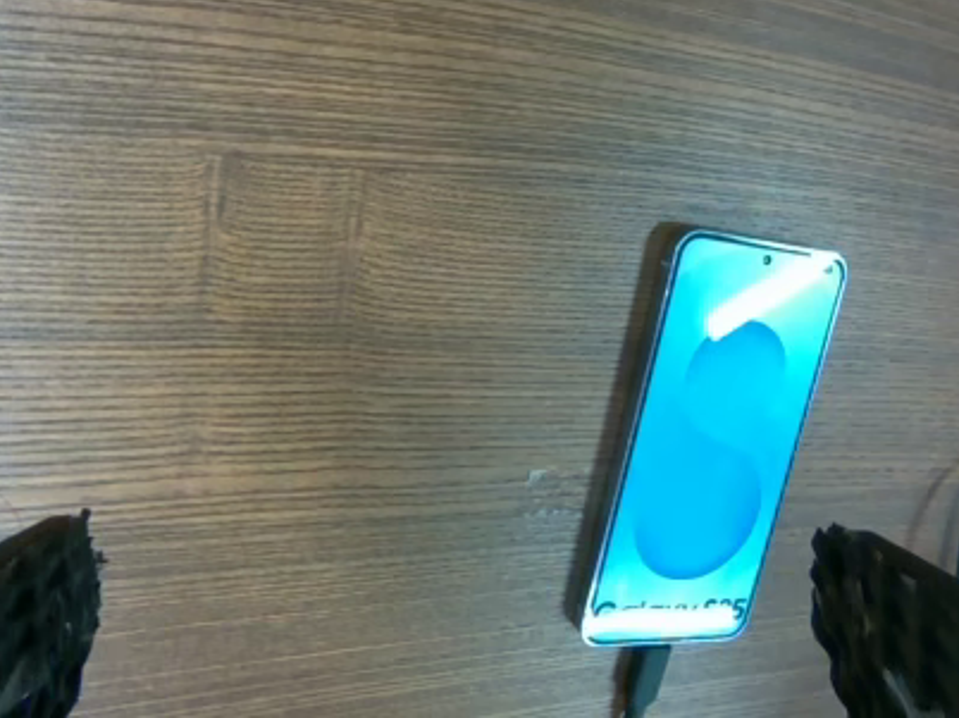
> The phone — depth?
25.3 cm from the camera.
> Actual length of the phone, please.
It comes to about 14.4 cm.
